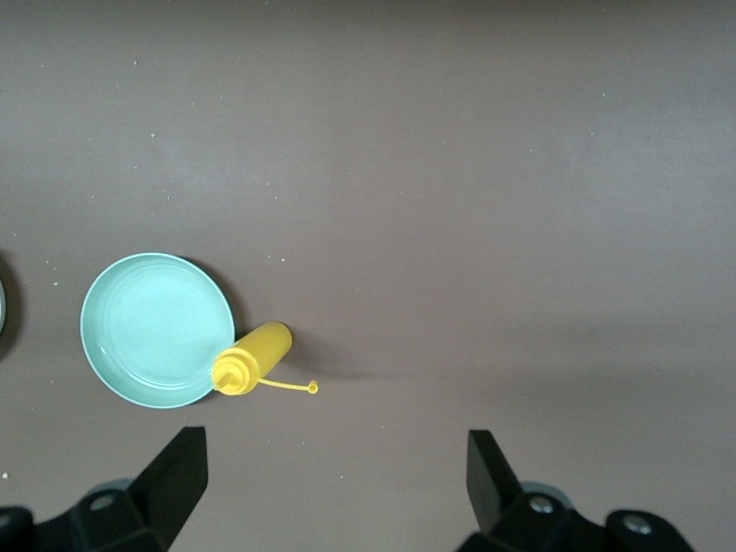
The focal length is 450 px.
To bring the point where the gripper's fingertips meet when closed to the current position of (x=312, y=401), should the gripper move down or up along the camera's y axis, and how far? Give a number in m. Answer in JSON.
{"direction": "down", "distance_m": 0.100}

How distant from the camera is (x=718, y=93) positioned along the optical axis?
0.505m

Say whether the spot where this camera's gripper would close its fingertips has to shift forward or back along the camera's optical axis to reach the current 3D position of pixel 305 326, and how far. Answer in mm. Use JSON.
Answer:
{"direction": "forward", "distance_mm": 399}

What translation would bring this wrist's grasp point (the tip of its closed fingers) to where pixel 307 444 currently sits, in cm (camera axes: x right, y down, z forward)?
(-7.2, 15.8, 41.7)

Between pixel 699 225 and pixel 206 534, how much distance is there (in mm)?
744

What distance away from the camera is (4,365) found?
0.595 m

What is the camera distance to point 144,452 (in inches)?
23.46

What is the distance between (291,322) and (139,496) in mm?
452

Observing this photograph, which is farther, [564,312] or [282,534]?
[282,534]

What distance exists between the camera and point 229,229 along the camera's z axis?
0.556m

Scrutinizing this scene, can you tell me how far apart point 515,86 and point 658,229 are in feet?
0.785

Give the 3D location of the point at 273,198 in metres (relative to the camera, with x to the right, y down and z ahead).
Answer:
(-0.120, -0.098, 0.548)

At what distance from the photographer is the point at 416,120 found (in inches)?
20.78

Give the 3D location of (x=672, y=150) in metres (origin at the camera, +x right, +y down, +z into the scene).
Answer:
(0.351, -0.149, 0.514)

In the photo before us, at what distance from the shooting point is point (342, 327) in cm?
55.9

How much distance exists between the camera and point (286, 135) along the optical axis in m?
0.539

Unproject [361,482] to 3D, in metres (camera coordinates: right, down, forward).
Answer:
(-0.012, 0.268, 0.581)

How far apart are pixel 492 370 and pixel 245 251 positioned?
343mm

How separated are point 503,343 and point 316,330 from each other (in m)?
0.232

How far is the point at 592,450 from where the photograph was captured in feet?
1.826

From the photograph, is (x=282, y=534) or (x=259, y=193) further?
(x=282, y=534)

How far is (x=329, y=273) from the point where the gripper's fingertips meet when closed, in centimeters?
39.7

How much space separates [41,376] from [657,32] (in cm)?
87.8

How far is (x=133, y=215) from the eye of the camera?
0.561 metres

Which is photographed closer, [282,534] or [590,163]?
[590,163]
